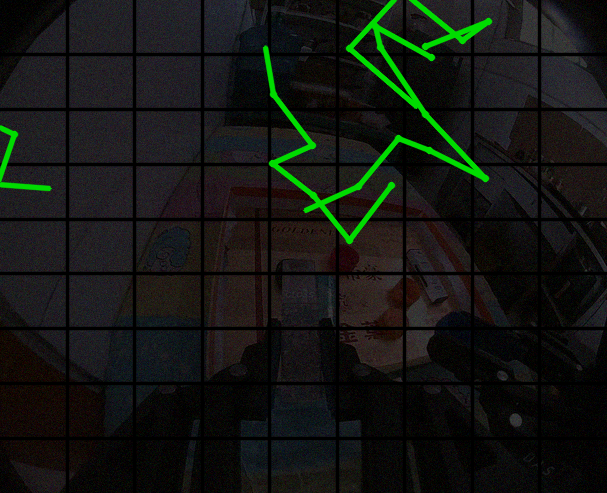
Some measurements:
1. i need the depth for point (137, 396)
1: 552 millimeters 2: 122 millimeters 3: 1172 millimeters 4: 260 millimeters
2
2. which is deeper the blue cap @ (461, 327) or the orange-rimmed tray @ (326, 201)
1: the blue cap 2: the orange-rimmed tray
2
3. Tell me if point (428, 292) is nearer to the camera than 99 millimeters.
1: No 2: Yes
1
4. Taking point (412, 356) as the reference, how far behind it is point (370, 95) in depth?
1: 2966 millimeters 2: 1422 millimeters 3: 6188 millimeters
2
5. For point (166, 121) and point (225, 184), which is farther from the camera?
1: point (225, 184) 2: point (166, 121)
1
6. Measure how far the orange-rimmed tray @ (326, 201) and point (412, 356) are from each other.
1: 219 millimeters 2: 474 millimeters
1
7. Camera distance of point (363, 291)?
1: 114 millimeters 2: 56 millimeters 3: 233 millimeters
3
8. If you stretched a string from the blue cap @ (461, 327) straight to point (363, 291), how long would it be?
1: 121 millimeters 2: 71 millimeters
1
